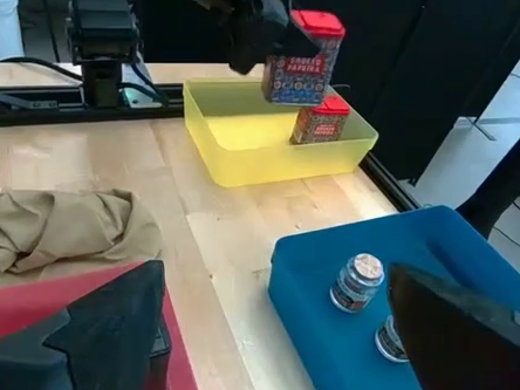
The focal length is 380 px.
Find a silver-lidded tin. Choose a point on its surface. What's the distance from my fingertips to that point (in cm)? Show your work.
Where the fingertips would meet: pixel (275, 273), depth ≈ 10.9 cm
Silver-lidded tin: pixel (358, 281), depth ≈ 37.3 cm
Forward = object depth − fingertip depth = 37.3 − 10.9 = 26.4 cm
Right of the fingertips ≈ 10.8 cm
Down from the fingertips ≈ 5.3 cm
Total distance = √(forward² + right² + down²) = √(26.4² + 10.8² + 5.3²) = 29.0 cm
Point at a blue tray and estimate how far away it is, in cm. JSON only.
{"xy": [426, 238], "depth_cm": 48.4}
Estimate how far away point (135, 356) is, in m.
0.08
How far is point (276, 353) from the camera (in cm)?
35.7
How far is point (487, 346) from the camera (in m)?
0.07
